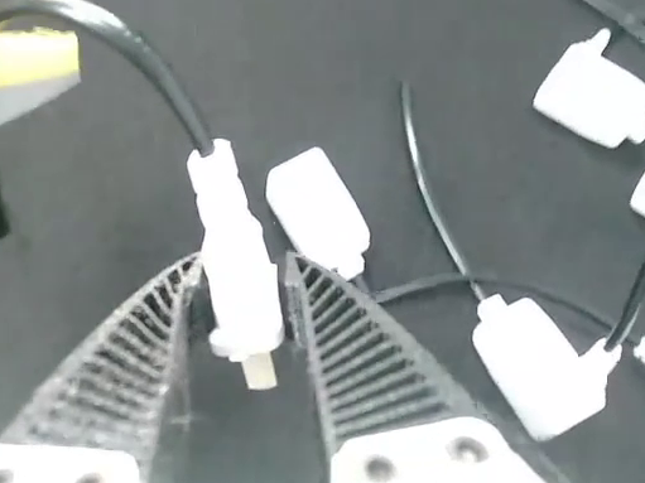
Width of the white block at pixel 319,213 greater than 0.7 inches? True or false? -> True
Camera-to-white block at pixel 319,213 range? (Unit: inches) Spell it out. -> Ten inches
